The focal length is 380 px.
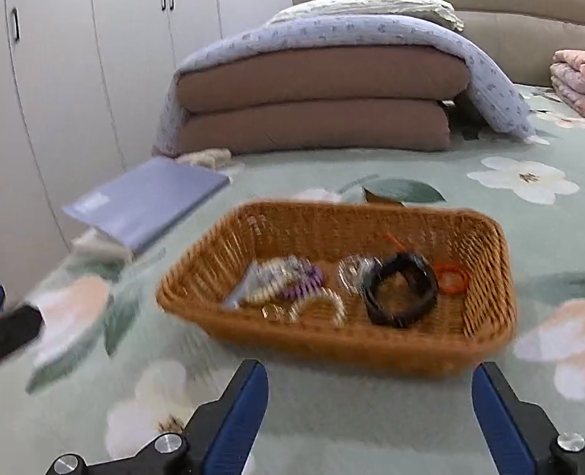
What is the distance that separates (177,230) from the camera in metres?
0.56

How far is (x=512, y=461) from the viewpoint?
6.8cm

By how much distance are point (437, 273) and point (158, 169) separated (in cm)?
53.7

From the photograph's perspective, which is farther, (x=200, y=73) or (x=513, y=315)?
(x=200, y=73)

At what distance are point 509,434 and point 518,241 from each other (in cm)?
38.4

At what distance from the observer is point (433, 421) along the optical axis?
227mm

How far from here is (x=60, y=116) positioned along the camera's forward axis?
3.712 ft

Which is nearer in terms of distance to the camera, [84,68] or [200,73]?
[200,73]

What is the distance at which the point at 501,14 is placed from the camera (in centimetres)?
128.0

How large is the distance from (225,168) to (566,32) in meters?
1.56

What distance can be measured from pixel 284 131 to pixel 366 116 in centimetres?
16.8

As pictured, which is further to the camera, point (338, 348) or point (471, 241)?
point (471, 241)

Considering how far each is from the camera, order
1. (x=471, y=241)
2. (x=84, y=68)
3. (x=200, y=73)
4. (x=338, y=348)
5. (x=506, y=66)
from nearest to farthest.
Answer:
1. (x=338, y=348)
2. (x=471, y=241)
3. (x=200, y=73)
4. (x=84, y=68)
5. (x=506, y=66)

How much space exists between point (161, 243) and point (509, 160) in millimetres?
609

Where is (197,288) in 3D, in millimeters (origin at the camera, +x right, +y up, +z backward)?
(-90, -45, -347)

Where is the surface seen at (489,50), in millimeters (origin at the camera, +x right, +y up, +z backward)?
(808, 843, -1364)

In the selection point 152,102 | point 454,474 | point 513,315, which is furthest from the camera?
point 152,102

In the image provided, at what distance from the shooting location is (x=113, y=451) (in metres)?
0.25

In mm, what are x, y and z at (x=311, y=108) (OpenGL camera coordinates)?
(30, 261, -743)

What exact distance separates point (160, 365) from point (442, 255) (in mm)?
292

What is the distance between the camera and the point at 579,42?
1170 millimetres

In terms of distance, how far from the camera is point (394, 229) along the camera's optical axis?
0.38m

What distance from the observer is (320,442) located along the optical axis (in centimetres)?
23.3
